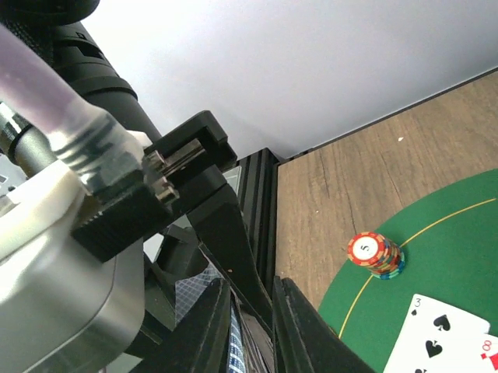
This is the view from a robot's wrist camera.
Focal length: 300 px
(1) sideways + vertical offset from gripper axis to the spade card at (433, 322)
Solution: 17 centimeters right; 16 centimeters down
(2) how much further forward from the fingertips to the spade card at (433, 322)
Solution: 13 centimeters
